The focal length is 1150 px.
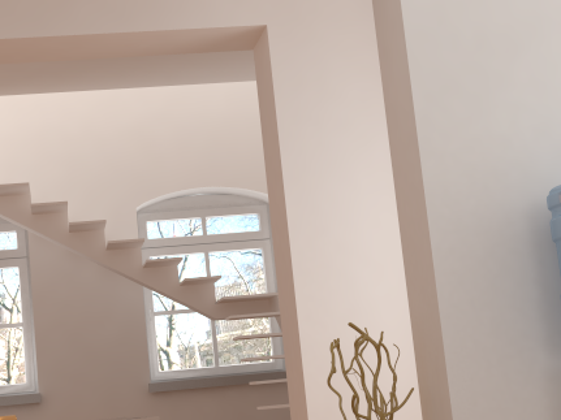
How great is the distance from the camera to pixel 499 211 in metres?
4.26

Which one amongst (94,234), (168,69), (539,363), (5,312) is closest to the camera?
(539,363)

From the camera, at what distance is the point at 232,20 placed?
6770mm

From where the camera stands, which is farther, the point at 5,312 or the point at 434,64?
the point at 5,312

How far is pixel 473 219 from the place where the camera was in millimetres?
4237

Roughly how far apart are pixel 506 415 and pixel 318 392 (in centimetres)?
246

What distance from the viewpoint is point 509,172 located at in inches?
169

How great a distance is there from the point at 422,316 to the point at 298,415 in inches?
99.9

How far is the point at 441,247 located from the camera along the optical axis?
4.20 meters

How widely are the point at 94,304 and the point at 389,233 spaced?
426 cm

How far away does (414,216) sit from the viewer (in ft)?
14.3

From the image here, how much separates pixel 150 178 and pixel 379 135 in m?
4.12

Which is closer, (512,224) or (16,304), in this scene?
(512,224)

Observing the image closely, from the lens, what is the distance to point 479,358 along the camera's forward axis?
4155 mm

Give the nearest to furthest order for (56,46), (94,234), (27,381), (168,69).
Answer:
(56,46) < (168,69) < (94,234) < (27,381)

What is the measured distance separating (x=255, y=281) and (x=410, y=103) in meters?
8.51

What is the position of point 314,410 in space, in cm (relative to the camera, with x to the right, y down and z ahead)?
(19, 112, 648)

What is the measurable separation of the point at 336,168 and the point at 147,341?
4.43m

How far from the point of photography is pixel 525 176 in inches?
169

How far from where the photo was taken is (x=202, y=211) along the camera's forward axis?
1090cm

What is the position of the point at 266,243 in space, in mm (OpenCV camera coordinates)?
(-139, 321, 10971)

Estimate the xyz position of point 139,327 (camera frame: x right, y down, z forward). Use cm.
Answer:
(-126, 105, 1029)

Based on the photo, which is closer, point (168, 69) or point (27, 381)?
point (168, 69)
